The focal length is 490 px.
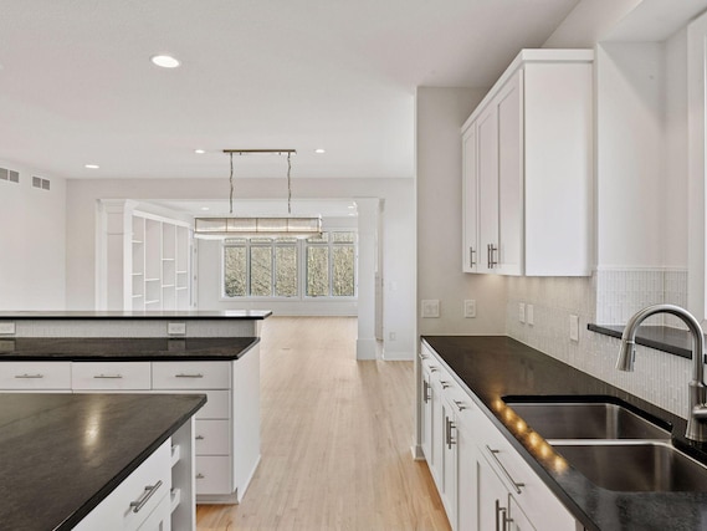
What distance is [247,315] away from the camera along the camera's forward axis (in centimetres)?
340

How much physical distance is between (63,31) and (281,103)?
1.54 m

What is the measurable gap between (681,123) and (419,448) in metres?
2.54

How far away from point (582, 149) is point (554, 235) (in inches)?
15.8

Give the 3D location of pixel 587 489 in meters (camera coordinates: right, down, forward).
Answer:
(0.51, 0.49, 1.05)

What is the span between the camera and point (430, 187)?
11.2 feet

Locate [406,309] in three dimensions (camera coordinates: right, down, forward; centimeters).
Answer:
(79, 64, 718)

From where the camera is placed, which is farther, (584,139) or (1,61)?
(1,61)

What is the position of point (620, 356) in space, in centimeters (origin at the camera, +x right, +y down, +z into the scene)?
(71, 24, 129)

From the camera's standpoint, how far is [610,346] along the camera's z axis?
79.5 inches

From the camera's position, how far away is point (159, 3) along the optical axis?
2356 mm

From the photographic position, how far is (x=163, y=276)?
10284 millimetres

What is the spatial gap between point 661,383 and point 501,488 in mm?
697

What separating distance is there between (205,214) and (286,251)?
295 cm

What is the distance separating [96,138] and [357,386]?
376 centimetres

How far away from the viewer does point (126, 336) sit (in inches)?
136

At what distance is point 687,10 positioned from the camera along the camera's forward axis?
181 cm

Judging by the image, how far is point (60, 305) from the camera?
6.95 m

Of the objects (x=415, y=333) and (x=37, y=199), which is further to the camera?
(x=37, y=199)

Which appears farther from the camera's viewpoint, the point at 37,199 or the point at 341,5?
the point at 37,199

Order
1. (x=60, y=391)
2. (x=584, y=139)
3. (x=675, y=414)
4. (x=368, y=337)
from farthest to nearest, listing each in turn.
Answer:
(x=368, y=337)
(x=60, y=391)
(x=584, y=139)
(x=675, y=414)

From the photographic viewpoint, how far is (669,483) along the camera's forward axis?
4.42ft

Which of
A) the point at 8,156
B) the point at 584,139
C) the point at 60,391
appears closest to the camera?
the point at 584,139
